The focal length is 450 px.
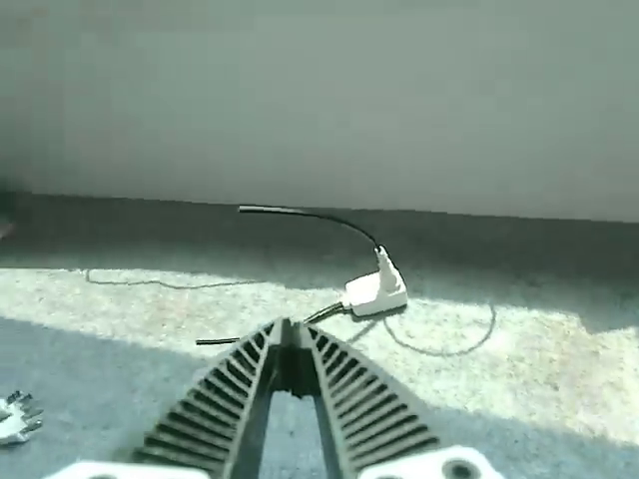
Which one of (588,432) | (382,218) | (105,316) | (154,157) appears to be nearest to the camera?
(588,432)

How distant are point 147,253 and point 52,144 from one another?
0.209 m

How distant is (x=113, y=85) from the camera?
0.484 metres

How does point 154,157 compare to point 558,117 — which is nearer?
point 558,117

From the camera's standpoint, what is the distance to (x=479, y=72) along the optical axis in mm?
381

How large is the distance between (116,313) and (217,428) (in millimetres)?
402

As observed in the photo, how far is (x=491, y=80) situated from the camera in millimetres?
383

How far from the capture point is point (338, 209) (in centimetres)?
51.6

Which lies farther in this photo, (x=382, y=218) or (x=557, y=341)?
(x=382, y=218)

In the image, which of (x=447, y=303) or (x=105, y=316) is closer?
(x=447, y=303)

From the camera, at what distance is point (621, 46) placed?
341 millimetres

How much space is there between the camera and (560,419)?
303mm

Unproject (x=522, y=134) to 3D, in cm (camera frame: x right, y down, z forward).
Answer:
(17.3, -9.6, 40.7)

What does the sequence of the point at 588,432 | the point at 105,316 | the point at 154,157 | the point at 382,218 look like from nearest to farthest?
the point at 588,432
the point at 105,316
the point at 382,218
the point at 154,157

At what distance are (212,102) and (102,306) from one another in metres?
0.234

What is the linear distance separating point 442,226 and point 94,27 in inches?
15.79

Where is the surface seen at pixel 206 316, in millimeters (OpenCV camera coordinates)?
(-115, 71, 418)

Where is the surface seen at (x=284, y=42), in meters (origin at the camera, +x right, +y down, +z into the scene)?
(-0.042, -0.178, 0.406)

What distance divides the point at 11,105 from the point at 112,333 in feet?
1.091

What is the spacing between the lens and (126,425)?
1.121 ft

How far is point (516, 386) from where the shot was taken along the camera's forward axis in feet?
1.068

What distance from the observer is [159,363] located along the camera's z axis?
38.2cm

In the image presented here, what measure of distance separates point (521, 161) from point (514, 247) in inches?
3.23
